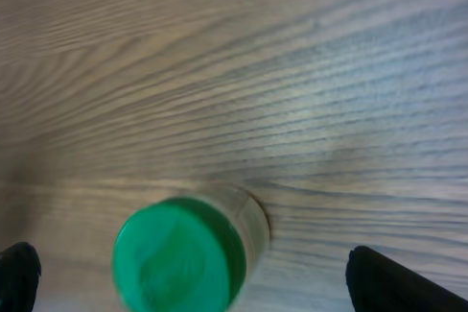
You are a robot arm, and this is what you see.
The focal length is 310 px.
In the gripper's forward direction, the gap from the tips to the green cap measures 0.028 m.
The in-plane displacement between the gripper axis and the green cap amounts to 0.009 m to the left and 0.031 m down.
